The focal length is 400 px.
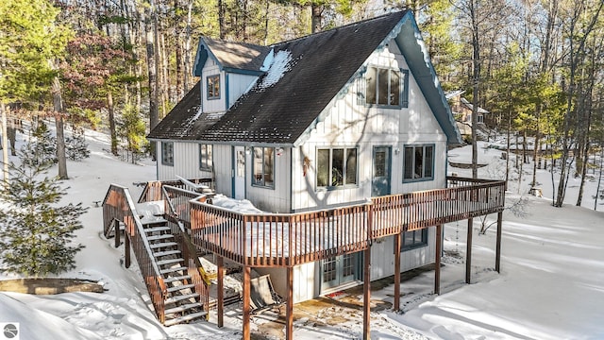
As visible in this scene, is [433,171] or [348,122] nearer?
[348,122]

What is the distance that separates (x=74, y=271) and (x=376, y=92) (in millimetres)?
10463

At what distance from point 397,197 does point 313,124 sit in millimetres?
3103

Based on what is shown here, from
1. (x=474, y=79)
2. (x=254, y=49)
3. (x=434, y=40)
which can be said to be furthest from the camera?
(x=434, y=40)

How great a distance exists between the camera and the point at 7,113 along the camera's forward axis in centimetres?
1712

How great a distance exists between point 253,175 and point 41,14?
434 inches

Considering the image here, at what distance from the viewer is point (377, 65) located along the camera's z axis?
13.0m

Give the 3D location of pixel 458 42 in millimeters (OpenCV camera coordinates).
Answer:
(9771, -8000, 25031)

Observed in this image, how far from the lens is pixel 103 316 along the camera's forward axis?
30.8ft

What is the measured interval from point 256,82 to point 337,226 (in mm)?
7840

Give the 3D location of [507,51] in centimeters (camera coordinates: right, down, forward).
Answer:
(1879, -1084, 3662)

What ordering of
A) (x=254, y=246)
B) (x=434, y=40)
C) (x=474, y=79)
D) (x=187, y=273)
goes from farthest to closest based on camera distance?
(x=434, y=40)
(x=474, y=79)
(x=187, y=273)
(x=254, y=246)

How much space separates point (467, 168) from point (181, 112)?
27318 millimetres

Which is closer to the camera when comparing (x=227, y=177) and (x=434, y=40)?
(x=227, y=177)

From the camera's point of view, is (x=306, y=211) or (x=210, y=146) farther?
(x=210, y=146)

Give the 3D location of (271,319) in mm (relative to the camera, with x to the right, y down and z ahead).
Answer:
(-808, 3943, 10547)

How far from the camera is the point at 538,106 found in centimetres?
2923

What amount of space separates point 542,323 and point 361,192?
6064 millimetres

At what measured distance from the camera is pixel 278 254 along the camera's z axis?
346 inches

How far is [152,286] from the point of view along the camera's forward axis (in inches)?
404

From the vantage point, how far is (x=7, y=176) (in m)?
17.0

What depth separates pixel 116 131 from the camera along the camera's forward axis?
96.9ft

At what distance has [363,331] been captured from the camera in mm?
9766
